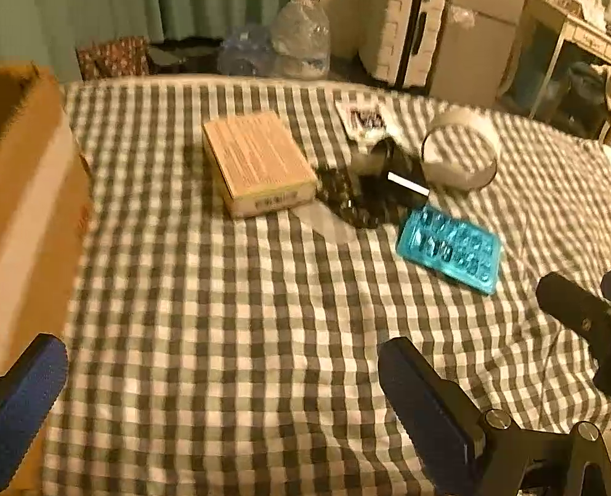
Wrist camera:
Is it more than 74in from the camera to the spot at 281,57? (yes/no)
No
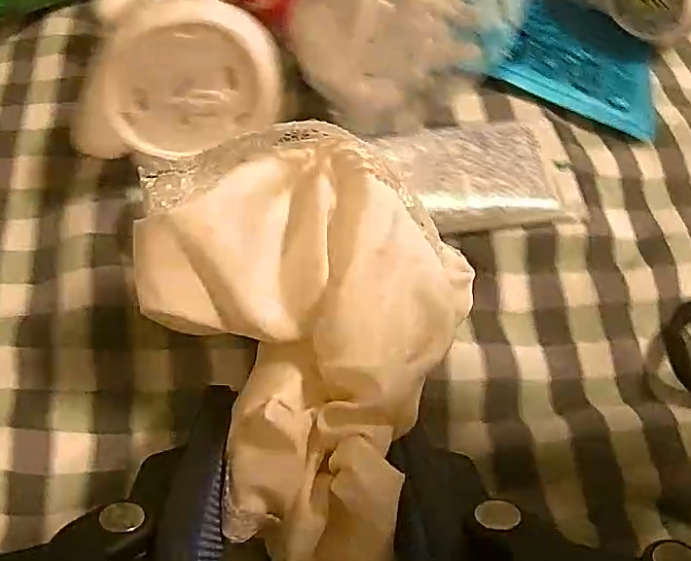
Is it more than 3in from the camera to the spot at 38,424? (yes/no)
Yes
